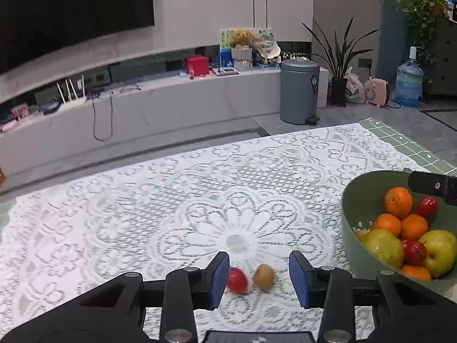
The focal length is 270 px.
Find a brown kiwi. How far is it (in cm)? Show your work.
Location: (264, 277)
Edge pixels: (254, 272), (274, 282)
Apparent size = sqrt((274 - 254)^2 + (282 - 272)^2) = 22 px
True size: about 2.6 cm
Distance from the camera = focal length * true size / apparent size = 270 * 2.6 / 22 = 31.9 cm
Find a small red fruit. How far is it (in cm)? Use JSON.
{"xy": [238, 280], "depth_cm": 29.0}
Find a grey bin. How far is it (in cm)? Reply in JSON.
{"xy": [299, 91], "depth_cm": 160.0}
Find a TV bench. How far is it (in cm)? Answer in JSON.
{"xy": [147, 102], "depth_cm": 149.6}
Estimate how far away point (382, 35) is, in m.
2.026
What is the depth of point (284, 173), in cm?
50.0
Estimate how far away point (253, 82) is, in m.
1.679
